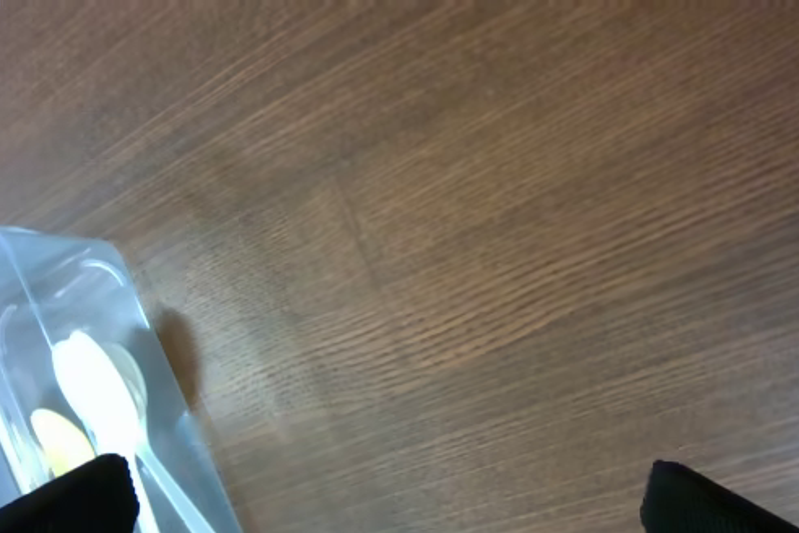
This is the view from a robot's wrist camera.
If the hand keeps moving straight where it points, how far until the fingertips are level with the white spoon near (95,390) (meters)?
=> 0.139 m
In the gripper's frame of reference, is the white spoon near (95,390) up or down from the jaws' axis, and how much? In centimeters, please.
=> Down by 7.9 cm
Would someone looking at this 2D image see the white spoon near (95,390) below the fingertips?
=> No
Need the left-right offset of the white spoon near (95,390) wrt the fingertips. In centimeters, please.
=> Left by 14.4 cm
